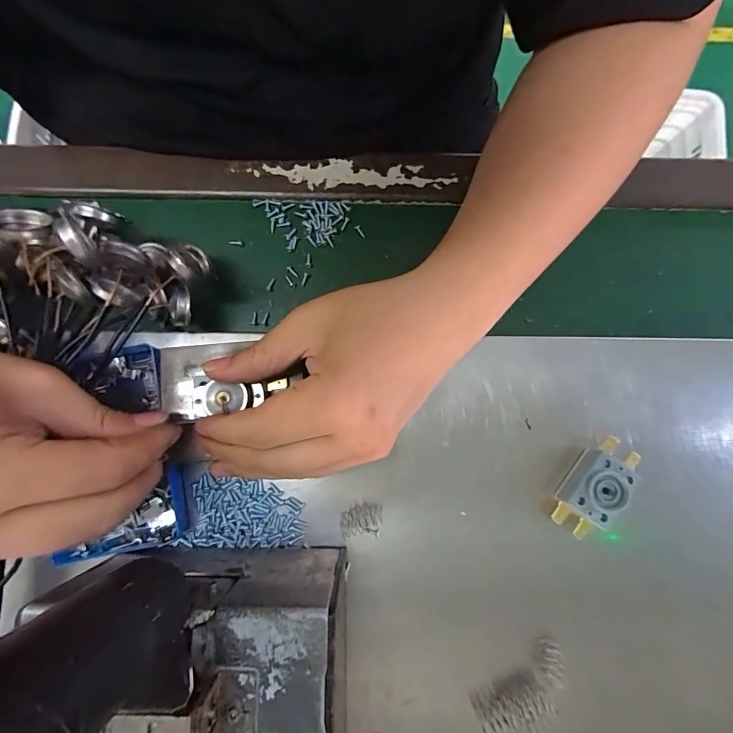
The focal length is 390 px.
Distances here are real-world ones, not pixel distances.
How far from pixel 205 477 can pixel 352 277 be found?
161mm

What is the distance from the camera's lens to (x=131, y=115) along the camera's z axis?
255mm

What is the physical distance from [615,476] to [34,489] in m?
0.268

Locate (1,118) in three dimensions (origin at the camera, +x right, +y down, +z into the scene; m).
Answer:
(-0.974, -0.662, 1.038)

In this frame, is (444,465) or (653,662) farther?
(653,662)

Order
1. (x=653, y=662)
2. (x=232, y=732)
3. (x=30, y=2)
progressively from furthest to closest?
(x=653, y=662) → (x=30, y=2) → (x=232, y=732)

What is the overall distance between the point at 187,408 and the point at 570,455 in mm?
227

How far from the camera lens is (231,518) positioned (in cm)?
22.8

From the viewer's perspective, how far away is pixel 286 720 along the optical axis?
0.146 metres

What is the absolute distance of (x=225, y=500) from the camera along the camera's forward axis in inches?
9.08

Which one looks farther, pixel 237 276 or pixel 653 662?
pixel 653 662

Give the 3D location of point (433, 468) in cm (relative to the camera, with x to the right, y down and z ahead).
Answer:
(4.4, 6.7, 25.6)

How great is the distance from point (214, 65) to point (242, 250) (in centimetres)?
10.6

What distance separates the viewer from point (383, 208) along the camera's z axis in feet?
0.920

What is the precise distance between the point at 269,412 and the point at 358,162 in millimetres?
205

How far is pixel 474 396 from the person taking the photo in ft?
0.778

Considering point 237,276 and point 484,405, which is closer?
point 484,405

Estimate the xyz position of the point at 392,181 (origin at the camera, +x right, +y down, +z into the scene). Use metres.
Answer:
(0.019, -0.133, 0.280)

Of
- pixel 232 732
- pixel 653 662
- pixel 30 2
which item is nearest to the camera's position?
pixel 232 732

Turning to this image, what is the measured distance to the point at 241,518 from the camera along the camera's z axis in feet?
0.747

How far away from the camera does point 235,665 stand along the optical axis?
0.148 metres

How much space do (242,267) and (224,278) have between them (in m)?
0.015

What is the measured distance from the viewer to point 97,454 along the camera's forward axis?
156 mm
